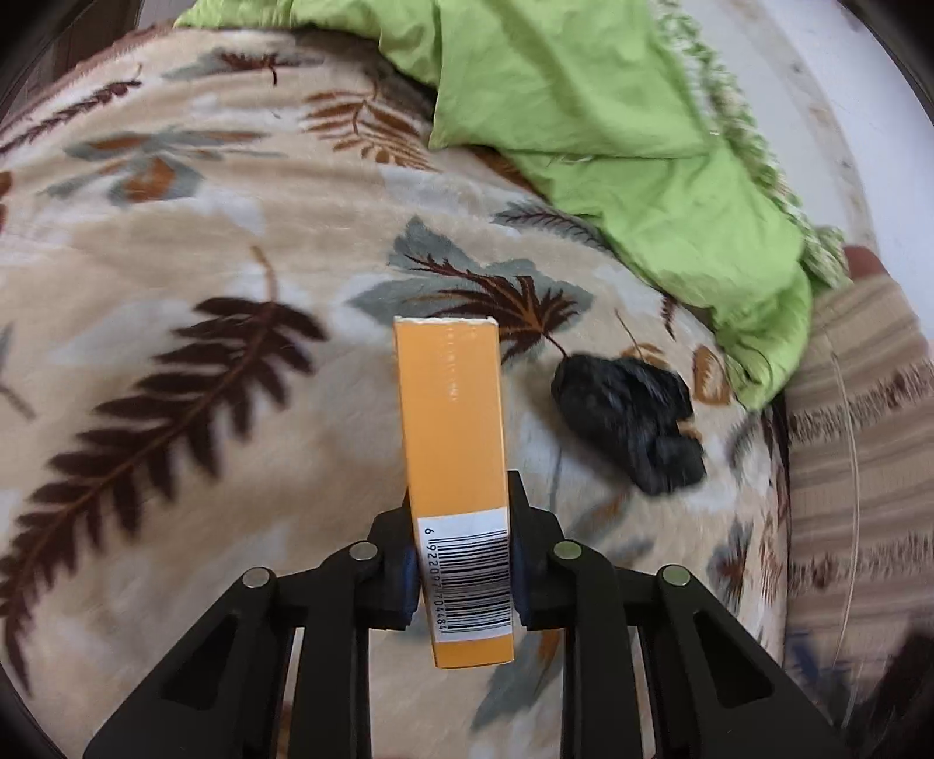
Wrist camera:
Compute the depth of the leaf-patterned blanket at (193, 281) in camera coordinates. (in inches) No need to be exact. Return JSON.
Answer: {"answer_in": 5}
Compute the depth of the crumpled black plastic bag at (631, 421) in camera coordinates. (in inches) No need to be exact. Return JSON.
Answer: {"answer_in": 7}
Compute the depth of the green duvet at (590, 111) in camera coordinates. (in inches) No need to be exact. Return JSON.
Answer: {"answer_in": 10}
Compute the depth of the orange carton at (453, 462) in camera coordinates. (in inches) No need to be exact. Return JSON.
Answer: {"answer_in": 3}
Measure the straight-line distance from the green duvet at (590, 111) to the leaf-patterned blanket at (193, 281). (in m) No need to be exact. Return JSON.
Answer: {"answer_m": 0.34}
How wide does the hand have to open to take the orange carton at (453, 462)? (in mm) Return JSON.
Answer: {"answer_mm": 24}
